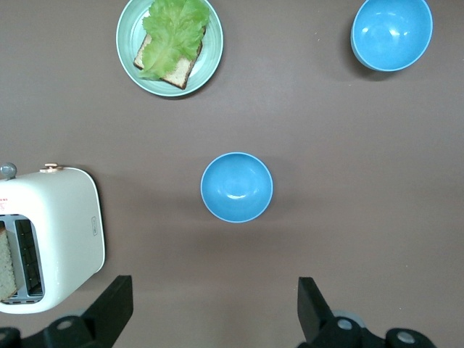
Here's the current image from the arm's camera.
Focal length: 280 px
Hooking the white toaster and towing it leftward across the picture would take it which way, away from the centre or toward the centre?
a. toward the centre
b. away from the centre
b. away from the centre
To get the white toaster out of the picture by the shortest sideways route, do I slide it right or left?
a. left
b. right
a. left
